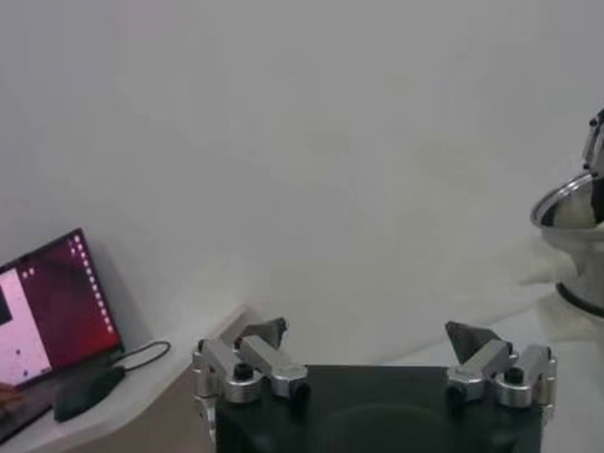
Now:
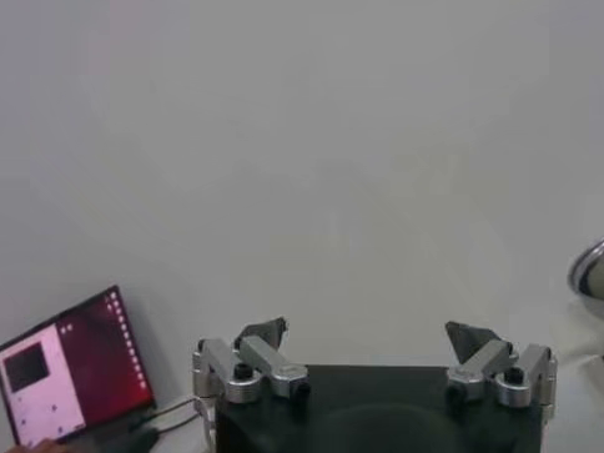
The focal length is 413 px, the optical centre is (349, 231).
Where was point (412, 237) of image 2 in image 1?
[383, 184]
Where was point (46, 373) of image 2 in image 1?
[8, 318]
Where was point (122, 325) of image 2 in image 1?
[87, 269]
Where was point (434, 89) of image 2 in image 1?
[411, 30]
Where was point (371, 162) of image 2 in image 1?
[344, 106]
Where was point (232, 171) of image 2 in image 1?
[200, 111]
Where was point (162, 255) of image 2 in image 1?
[128, 198]
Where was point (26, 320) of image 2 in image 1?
out of view
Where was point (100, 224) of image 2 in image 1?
[60, 164]
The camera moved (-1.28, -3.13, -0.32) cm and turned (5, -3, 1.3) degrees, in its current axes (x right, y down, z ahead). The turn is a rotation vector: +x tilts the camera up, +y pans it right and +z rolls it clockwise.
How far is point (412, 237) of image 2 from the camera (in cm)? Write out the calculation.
Match in image 1: (383, 184)
Lens distortion: small
With the camera's turn undone = (383, 184) rotated by (-5, 3, -1.3) degrees = (404, 219)
Shift in y = 219 − 237 = -18 px
Pixels from centre = 219 − 231 = -12 px
Depth = (focal length × move down − pixels from centre × move ahead) ÷ shift = (413 × (-3.13) − (-12) × (-0.32)) ÷ (-18) = (-1292.69 − 3.84) ÷ (-18) = -1296.53 ÷ (-18) = 72.0 cm
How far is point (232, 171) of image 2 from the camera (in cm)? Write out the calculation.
Match in image 1: (200, 111)
Lens distortion: small
With the camera's turn undone = (200, 111) rotated by (-5, 3, -1.3) degrees = (225, 154)
Shift in y = 154 − 171 = -17 px
Pixels from centre = 154 − 231 = -77 px
Depth = (focal length × move down − pixels from centre × move ahead) ÷ shift = (413 × (-3.13) − (-77) × (-0.32)) ÷ (-17) = (-1292.69 − 24.64) ÷ (-17) = -1317.33 ÷ (-17) = 77.5 cm
